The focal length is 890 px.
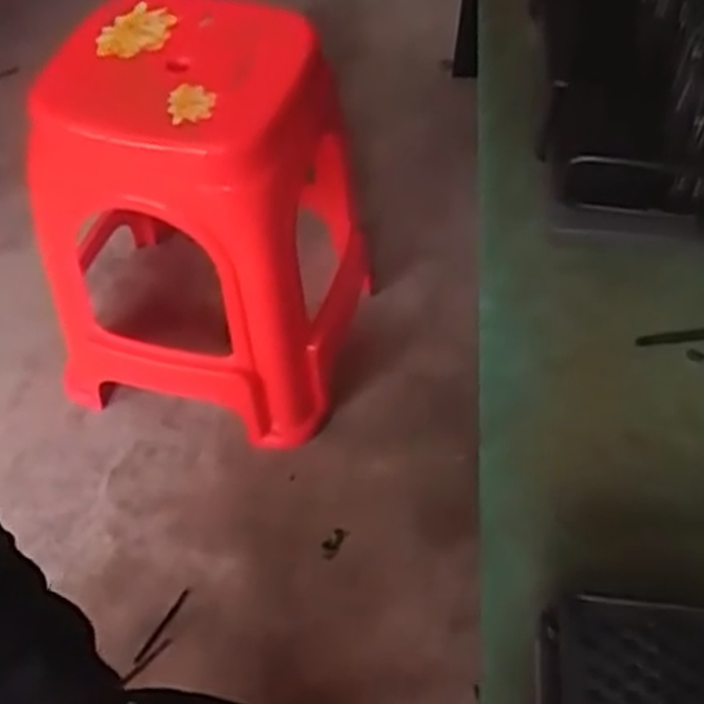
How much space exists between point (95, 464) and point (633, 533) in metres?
0.924

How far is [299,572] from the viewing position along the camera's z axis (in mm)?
1162

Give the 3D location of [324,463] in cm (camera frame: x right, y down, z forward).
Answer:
(-3.9, 15.7, 126.2)

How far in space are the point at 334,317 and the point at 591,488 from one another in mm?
894

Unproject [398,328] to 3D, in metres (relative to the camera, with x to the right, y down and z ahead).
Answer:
(0.074, -0.037, 1.405)

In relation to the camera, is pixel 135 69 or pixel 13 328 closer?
pixel 135 69

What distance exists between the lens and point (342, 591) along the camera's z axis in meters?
1.148

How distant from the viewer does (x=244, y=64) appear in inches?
39.51

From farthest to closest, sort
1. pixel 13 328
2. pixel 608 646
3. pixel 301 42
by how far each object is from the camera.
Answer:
1. pixel 13 328
2. pixel 301 42
3. pixel 608 646

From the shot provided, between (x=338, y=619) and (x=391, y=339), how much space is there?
0.455 meters

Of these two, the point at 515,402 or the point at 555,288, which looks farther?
the point at 555,288

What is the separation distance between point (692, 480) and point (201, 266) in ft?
3.595

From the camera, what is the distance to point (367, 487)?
4.072 feet

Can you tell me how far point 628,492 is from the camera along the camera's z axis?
20.92 inches

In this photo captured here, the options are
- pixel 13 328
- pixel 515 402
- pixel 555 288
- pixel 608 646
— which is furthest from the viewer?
pixel 13 328

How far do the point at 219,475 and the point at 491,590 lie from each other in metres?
0.788

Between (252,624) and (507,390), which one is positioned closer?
(507,390)

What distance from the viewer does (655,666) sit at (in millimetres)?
393

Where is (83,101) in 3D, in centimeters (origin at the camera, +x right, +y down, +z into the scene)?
(-30.8, -28.8, 103.4)

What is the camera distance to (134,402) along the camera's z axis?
133.5cm

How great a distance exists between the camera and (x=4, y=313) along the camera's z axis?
1401 millimetres

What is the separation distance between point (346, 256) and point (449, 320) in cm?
19.3

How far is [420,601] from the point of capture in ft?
3.701
